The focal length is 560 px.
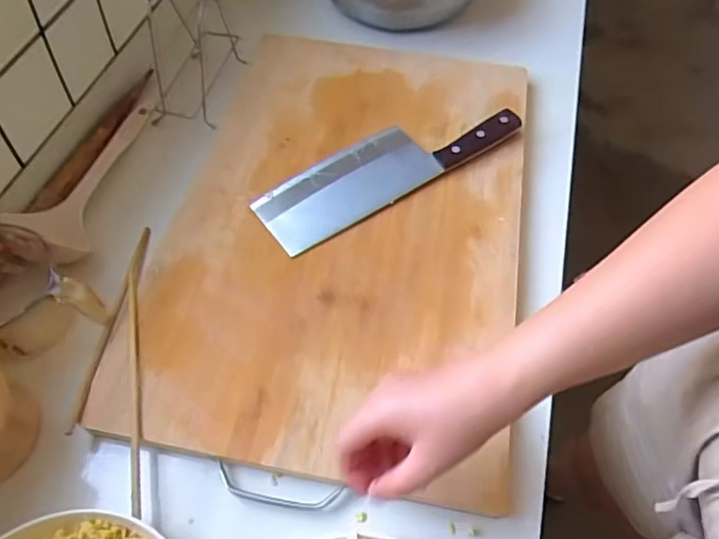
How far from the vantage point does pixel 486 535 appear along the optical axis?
456 millimetres

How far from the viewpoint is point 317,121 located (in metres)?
0.679

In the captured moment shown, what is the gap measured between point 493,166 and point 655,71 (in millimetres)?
1512

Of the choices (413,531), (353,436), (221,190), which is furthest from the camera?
(221,190)

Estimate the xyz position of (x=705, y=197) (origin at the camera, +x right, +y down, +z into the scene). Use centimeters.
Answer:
(20.5, -4.2, 33.2)

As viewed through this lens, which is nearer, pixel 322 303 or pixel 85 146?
pixel 322 303

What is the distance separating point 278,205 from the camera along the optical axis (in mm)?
600

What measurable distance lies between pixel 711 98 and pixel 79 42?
6.214 feet

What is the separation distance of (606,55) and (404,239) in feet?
5.032

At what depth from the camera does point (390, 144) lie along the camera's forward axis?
2.129ft

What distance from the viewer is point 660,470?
0.466 metres

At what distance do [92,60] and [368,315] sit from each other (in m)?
0.462

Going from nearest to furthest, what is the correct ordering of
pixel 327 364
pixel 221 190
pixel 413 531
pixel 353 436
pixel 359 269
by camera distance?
1. pixel 353 436
2. pixel 413 531
3. pixel 327 364
4. pixel 359 269
5. pixel 221 190

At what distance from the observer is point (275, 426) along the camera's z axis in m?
0.481

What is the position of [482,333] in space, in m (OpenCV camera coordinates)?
(0.114, 0.060, 0.522)

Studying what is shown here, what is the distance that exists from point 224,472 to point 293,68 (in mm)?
487

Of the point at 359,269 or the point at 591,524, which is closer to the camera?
the point at 359,269

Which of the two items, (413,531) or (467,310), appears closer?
(413,531)

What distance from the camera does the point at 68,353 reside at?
515 millimetres

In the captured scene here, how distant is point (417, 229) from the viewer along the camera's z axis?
1.931 feet

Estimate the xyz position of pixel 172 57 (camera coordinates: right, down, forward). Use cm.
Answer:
(-24.3, -27.6, 72.9)

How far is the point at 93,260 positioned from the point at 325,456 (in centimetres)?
31.3

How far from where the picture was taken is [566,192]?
644mm
